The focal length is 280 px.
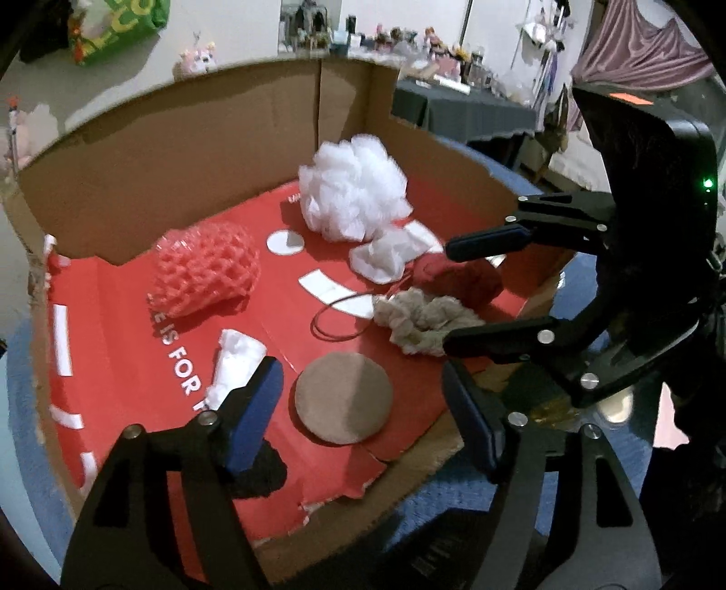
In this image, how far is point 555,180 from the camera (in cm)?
180.1

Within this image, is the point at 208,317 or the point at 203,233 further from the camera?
the point at 208,317

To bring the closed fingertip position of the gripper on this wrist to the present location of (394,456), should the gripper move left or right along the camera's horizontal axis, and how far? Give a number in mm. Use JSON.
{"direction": "right", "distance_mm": 19}

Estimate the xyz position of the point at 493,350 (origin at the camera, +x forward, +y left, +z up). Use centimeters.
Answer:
(11.7, -6.1, -2.8)

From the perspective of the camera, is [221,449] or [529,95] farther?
[529,95]

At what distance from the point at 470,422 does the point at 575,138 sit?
8.943 feet

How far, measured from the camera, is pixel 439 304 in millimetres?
179

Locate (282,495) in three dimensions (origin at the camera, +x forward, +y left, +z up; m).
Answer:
(0.114, 0.041, -0.108)

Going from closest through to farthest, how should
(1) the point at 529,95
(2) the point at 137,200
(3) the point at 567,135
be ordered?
(2) the point at 137,200, (1) the point at 529,95, (3) the point at 567,135

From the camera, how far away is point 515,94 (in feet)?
3.469

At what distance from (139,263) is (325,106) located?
232 mm

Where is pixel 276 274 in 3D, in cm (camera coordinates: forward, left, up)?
(20.5, 6.3, 1.1)

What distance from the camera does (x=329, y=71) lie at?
207 mm

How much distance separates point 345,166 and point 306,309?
0.367 ft

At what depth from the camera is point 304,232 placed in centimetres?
24.1

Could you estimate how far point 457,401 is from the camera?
94 millimetres

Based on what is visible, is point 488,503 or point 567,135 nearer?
point 488,503

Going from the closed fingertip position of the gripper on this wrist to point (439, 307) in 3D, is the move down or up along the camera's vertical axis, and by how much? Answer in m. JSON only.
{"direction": "up", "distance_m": 0.023}

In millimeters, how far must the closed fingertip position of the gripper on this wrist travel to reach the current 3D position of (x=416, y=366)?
57

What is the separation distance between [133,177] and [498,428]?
0.270m

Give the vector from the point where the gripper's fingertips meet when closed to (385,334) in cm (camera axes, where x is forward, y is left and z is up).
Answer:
(5.5, -1.7, 0.5)

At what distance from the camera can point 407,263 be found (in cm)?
21.2

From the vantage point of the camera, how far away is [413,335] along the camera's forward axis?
6.72 inches

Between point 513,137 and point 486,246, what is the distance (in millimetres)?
1766

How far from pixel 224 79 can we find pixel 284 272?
0.168m

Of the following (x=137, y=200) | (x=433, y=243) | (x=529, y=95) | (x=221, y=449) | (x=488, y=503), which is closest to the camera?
(x=221, y=449)

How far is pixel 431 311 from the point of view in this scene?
17.8cm
